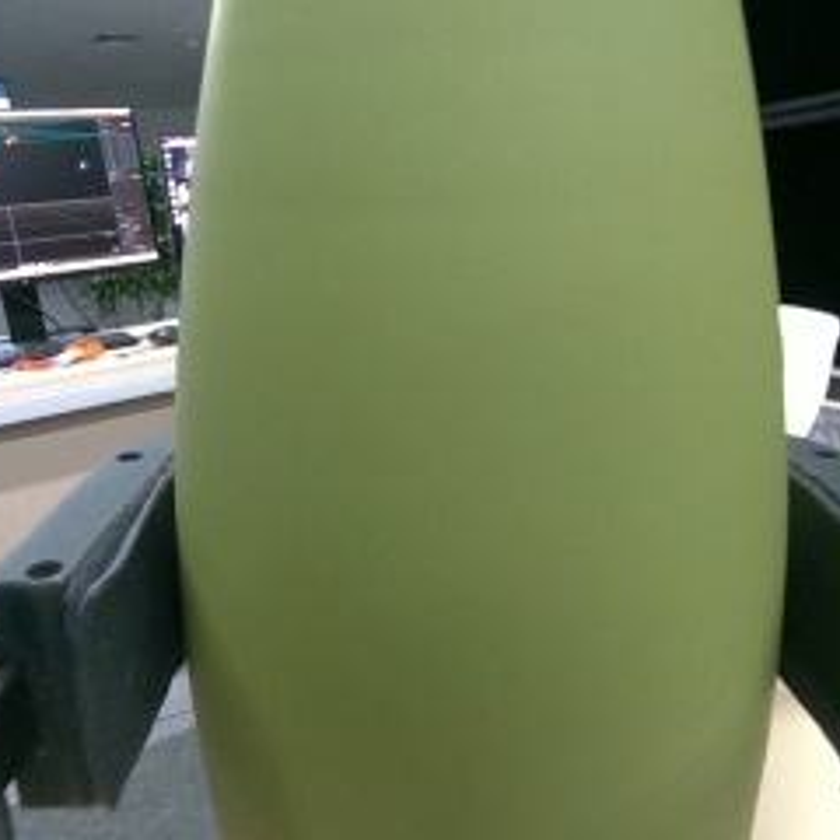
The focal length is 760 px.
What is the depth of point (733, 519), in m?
0.07
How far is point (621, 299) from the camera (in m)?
0.06
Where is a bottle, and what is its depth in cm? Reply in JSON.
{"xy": [481, 435], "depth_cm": 6.1}
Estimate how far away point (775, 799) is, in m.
0.22
